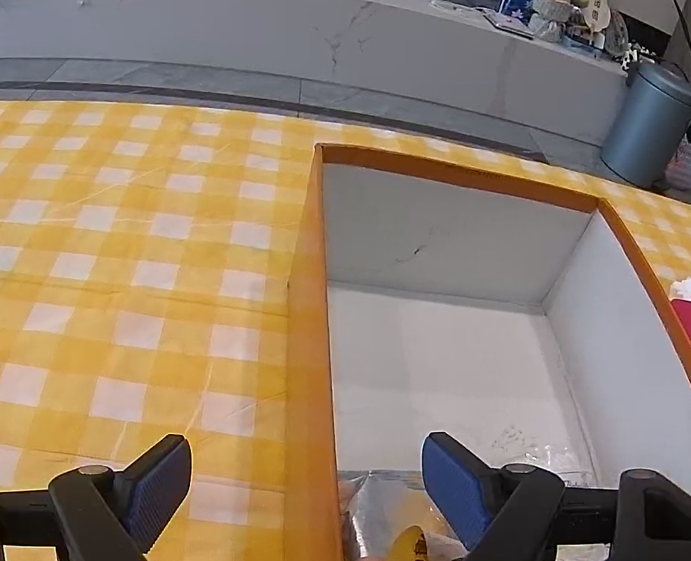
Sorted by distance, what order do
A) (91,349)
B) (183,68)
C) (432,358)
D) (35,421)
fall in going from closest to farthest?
(35,421) < (91,349) < (432,358) < (183,68)

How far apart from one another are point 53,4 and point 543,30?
157.8cm

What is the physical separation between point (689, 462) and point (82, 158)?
52.5 cm

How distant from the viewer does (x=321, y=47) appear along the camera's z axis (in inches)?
62.68

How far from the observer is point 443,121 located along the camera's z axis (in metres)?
1.64

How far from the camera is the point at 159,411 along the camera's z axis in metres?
0.30

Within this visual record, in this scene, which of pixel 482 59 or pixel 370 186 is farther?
pixel 482 59

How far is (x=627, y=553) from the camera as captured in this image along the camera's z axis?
0.208ft

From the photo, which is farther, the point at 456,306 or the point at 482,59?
the point at 482,59

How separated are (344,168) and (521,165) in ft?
1.17

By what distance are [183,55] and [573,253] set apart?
4.975 feet

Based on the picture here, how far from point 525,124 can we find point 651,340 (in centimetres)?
165.1

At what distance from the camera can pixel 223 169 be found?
49.0 cm

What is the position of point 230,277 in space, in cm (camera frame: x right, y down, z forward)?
(-8.1, -0.3, 38.9)

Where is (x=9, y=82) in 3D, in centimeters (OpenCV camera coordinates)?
(-100.1, -61.8, 138.4)

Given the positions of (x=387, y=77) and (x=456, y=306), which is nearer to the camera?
(x=456, y=306)

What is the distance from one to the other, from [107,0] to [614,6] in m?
1.74

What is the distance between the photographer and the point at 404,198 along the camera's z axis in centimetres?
36.0

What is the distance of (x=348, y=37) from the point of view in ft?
5.17

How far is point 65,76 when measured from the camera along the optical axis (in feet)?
4.74

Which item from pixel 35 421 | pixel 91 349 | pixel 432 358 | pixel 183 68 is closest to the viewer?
pixel 35 421

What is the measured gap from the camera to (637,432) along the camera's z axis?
0.29 meters

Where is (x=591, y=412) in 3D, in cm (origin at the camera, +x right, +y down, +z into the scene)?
(16.8, 8.7, 34.4)
